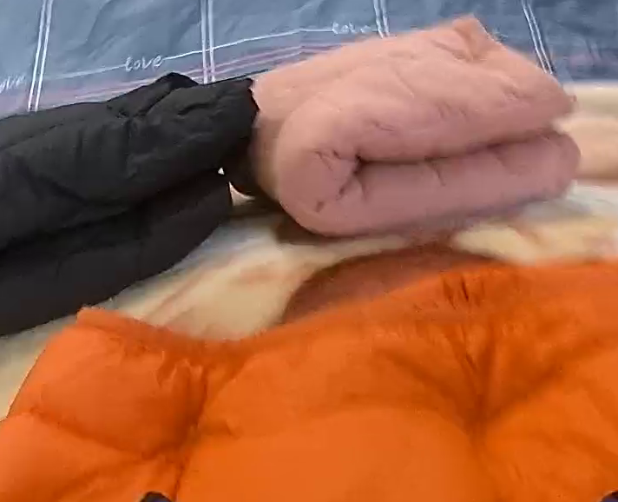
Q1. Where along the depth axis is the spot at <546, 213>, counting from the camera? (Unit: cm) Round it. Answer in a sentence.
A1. Measured from the camera, the spot at <546, 213> is 35cm away.

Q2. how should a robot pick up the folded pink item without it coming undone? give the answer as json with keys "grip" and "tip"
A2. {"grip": "gently pinch through all the folded layers", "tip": "lift slowly and keep it level so the folds stay together"}

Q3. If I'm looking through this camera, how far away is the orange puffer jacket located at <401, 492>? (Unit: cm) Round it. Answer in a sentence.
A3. Along the camera's viewing axis, the orange puffer jacket located at <401, 492> is 12cm out.

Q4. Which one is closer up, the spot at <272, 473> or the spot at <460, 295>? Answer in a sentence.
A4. Of the spot at <272, 473> and the spot at <460, 295>, nearest the camera position is the spot at <272, 473>.

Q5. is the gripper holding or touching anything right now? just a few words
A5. nothing that can be clearly seen

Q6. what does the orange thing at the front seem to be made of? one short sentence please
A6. it looks like a smooth synthetic fabric with puffy padding inside.

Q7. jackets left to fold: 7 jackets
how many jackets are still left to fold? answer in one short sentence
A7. there are 7 jackets left to fold.

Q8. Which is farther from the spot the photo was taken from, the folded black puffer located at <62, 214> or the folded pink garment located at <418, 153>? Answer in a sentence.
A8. Of the folded black puffer located at <62, 214> and the folded pink garment located at <418, 153>, the one with the larger depth is the folded pink garment.

